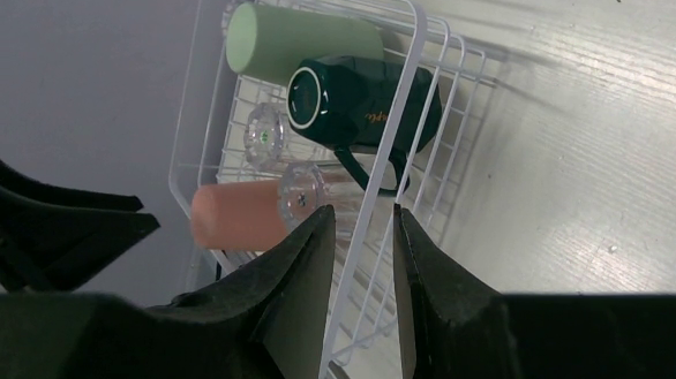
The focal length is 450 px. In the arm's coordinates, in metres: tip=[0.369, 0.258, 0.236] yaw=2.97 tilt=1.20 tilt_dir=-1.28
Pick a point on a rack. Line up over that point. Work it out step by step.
Rack: pixel (385, 142)
Spot straight below the gripper: (628, 211)
Offset right in the image ≈ -0.111 m
Offset up in the image ≈ 0.047 m
Image right, in the arm's axes = (cos(yaw), sin(yaw)) = (cos(2.97), sin(2.97)) = (-0.985, 0.171)
Image up, in the arm's axes = (-sin(yaw), cos(yaw)) = (-0.171, -0.985)
Move = offset right * image right + offset up * image up = -0.111 * (-0.985, 0.171) + 0.047 * (-0.171, -0.985) = (0.101, -0.065) m
Goal = tip + move = (0.369, 0.258) + (0.101, -0.065) = (0.470, 0.193) m
Length of the move = sqrt(0.101^2 + (-0.065)^2) = 0.120 m
Lined up before moving (within 0.02 m)? 0.120 >= 0.02, so no
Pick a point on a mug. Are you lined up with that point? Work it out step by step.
Mug: pixel (358, 105)
Spot straight below the gripper: (628, 211)
Offset right in the image ≈ -0.141 m
Offset up in the image ≈ 0.078 m
Image right, in the arm's axes = (cos(yaw), sin(yaw)) = (cos(2.97), sin(2.97)) = (-0.985, 0.171)
Image up, in the arm's axes = (-sin(yaw), cos(yaw)) = (-0.171, -0.985)
Move = offset right * image right + offset up * image up = -0.141 * (-0.985, 0.171) + 0.078 * (-0.171, -0.985) = (0.126, -0.101) m
Goal = tip + move = (0.369, 0.258) + (0.126, -0.101) = (0.495, 0.157) m
Length of the move = sqrt(0.126^2 + (-0.101)^2) = 0.161 m
Lined up (within 0.02 m)? 0.161 >= 0.02, so no
